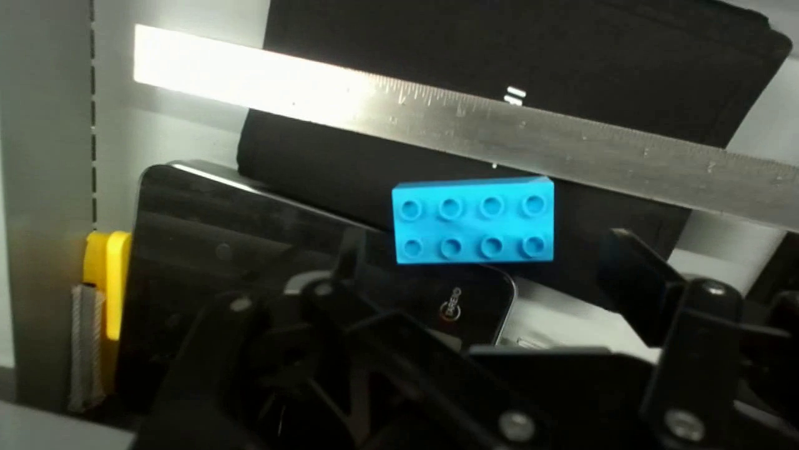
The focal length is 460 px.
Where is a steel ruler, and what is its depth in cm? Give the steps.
Location: (437, 122)
Opposite edges: (461, 156), (474, 96)
Size in pixels = sqrt((474 - 461)**2 + (156 - 96)**2) = 61 px
Physical size ~ 2.6 cm
Distance = focal length * physical size / size in pixels = 460 * 2.6 / 61 = 19.6 cm
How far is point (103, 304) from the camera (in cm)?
27.0
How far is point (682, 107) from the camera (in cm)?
19.6
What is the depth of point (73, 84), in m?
0.244
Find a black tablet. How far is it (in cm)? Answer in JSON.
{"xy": [249, 250], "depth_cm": 24.7}
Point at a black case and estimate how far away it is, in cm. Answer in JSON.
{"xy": [349, 165], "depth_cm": 23.0}
